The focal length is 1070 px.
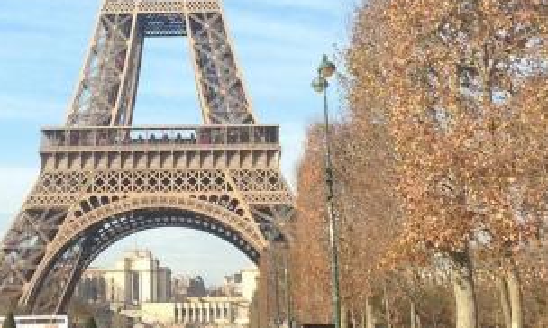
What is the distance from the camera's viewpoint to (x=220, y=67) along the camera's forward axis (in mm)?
79712

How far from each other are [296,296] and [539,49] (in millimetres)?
44954

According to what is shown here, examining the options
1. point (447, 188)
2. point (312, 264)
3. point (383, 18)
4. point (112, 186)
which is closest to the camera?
point (447, 188)

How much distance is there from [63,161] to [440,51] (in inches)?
2194

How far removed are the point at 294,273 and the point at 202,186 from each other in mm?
17489

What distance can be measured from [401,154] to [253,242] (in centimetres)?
4895

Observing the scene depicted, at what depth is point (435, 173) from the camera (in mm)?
19847

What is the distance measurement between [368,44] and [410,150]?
23.1ft

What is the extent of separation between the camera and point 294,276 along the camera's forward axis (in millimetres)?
59705

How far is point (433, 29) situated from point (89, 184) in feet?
179

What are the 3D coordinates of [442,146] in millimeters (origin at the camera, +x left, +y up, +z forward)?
(-2914, 280, 19383)

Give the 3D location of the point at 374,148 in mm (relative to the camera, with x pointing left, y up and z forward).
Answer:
(-2795, 413, 31151)

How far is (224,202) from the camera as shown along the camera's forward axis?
247 feet

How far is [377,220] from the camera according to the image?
34807mm

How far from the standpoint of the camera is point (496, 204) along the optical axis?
18.4 m

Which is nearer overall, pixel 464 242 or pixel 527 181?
pixel 527 181

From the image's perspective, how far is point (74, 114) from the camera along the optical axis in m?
77.2

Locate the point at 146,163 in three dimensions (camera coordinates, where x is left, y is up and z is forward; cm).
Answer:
(897, 9, 7569)

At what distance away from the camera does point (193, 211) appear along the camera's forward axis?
75.0 meters

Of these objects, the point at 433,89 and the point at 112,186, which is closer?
the point at 433,89

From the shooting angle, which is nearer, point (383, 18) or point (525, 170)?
point (525, 170)

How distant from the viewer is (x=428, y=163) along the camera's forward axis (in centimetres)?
1970

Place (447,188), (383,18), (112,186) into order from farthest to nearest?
(112,186)
(383,18)
(447,188)
